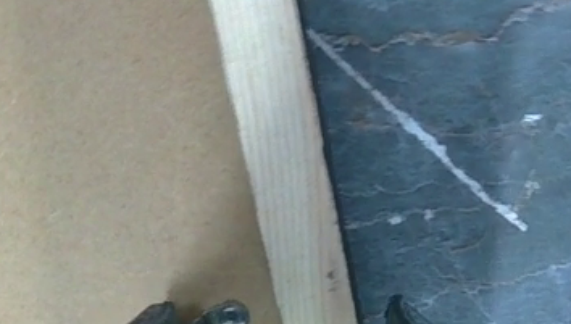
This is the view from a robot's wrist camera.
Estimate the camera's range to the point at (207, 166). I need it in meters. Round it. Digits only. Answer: 0.15
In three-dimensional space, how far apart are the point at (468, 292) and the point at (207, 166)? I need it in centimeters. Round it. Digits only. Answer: 6
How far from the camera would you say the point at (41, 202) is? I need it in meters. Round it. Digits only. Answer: 0.15
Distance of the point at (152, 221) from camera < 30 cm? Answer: Yes
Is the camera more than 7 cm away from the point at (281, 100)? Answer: Yes
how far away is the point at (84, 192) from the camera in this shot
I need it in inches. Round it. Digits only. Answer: 6
